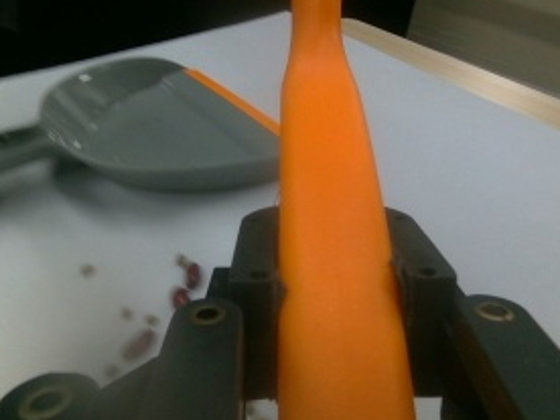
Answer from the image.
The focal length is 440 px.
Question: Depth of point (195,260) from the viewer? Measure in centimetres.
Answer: Roughly 23.5 centimetres from the viewpoint.

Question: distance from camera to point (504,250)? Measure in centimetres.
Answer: About 24.2 centimetres.

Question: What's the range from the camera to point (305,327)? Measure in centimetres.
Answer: Depth: 7.5 centimetres.

